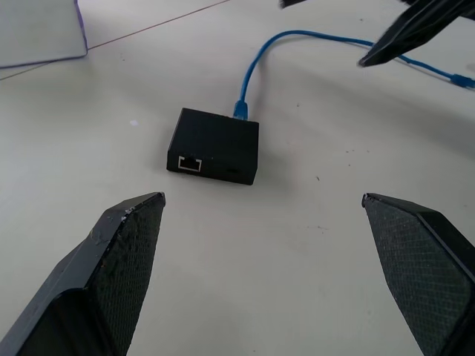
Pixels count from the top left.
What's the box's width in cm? 5.4
